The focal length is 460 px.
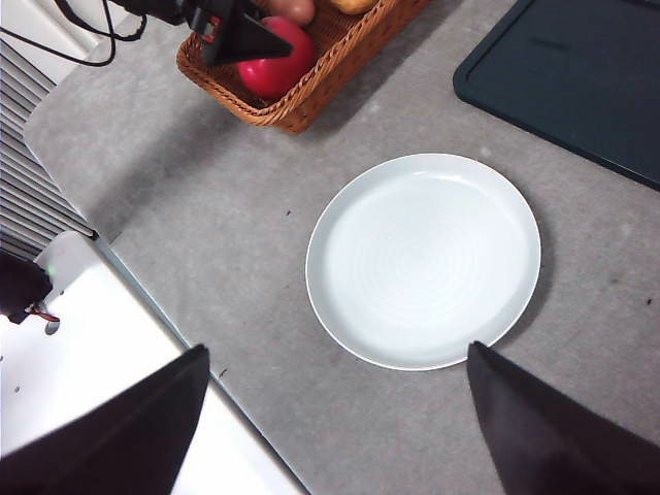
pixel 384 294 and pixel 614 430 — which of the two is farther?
pixel 384 294

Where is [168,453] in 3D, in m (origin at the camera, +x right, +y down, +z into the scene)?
(-0.036, 0.044, 0.099)

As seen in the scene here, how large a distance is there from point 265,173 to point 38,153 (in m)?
0.380

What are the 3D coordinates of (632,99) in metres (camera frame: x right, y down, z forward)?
(0.234, -0.117, 0.372)

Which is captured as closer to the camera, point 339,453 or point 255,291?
point 339,453

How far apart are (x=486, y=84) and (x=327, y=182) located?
0.561 feet

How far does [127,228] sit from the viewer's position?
0.521m

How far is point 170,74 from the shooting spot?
612 millimetres

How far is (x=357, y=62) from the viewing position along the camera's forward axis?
1.556ft

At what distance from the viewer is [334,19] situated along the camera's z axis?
0.524 m

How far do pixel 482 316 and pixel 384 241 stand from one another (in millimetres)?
102

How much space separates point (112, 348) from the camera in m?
0.459

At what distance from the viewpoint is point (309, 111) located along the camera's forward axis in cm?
46.9

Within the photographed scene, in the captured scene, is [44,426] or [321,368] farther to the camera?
[44,426]

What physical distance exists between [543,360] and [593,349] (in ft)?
0.106

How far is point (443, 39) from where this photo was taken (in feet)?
1.550

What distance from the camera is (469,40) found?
460mm

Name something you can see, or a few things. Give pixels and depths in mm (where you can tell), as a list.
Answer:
- plate (423, 259): 380 mm
- basket (310, 72)
- tomato (273, 62): 450 mm
